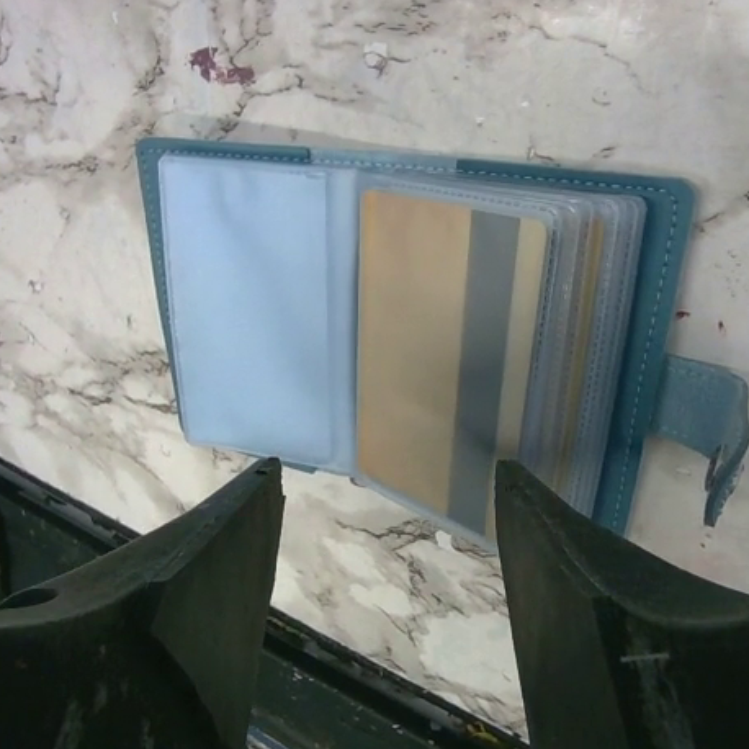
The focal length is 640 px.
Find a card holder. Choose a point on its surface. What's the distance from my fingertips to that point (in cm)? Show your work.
Where the fingertips would meet: at (387, 474), depth ≈ 14.9 cm
Card holder: at (398, 321), depth ≈ 16.8 cm
Forward = object depth - fingertip depth = 16.8 - 14.9 = 1.9 cm
Right of the fingertips ≈ 0.2 cm
Down from the fingertips ≈ -3.8 cm
Total distance = √(forward² + right² + down²) = √(1.9² + 0.2² + (-3.8)²) = 4.3 cm
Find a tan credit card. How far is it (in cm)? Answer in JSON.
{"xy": [452, 272], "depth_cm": 15.4}
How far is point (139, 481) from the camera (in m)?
0.29
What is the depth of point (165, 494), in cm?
28.6
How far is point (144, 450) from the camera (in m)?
0.28
